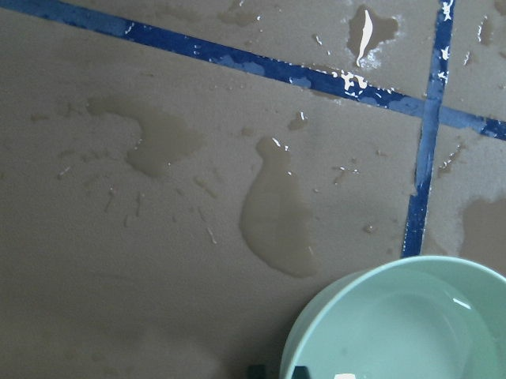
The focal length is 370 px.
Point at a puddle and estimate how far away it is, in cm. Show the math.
Pixel: (277, 214)
Edge pixels: (267, 136), (280, 270)
Apparent size = sqrt((280 - 267)^2 + (270 - 136)^2) = 135 px
Physical size: about 6.5 cm
Distance = focal length * physical size / apparent size = 370 * 6.5 / 135 = 17.8 cm
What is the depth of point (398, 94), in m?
0.19
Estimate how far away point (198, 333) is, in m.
0.17
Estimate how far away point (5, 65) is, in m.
0.16
